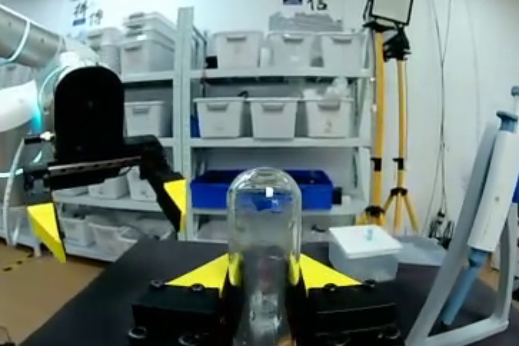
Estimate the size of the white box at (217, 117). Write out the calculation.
Physical size ≈ 25.4 cm
Endpoints: (199, 117), (242, 117)
Size in the image = 242 - 199 = 43 px
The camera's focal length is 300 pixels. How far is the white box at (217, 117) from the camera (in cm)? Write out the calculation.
Distance from the camera = focal length · physical size / size in the image = 300 · 25.4 / 43 = 177.2 cm
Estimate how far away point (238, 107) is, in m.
1.73
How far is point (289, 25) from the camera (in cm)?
226.2
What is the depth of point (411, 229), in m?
2.24
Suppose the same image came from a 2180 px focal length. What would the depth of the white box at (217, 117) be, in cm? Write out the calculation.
Distance from the camera = focal length · physical size / size in the image = 2180 · 25.4 / 43 = 1287.7 cm
